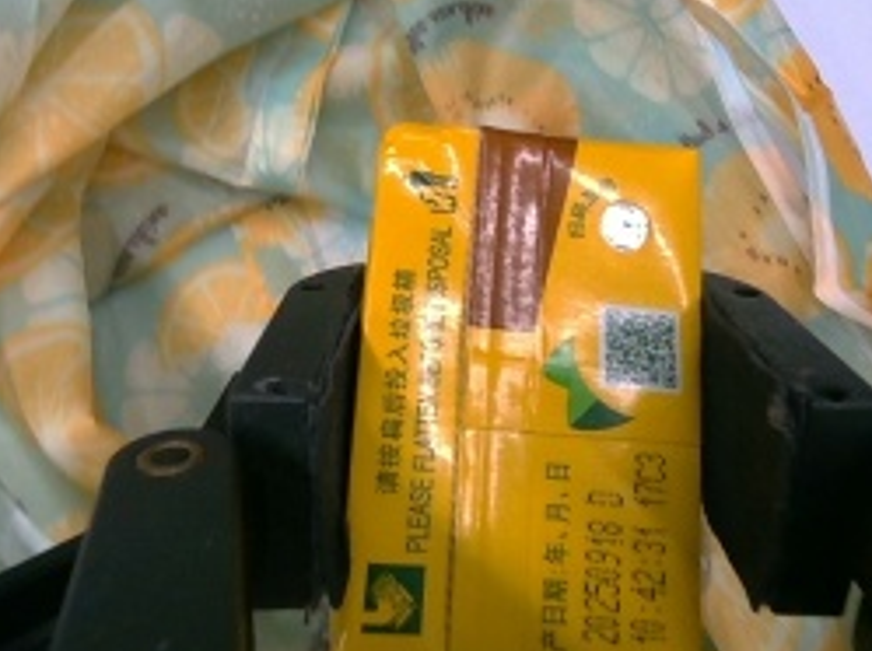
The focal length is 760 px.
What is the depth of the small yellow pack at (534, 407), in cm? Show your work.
Real span ≈ 3.9 cm
Edge pixels: (358, 407), (698, 407)
Span in pixels = 698 − 358 = 340 px
Depth = focal length × real span ÷ span in pixels = 760 × 3.9 ÷ 340 = 8.7 cm
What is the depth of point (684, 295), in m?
0.092
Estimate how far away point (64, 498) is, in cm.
13.3
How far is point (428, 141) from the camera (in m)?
0.094
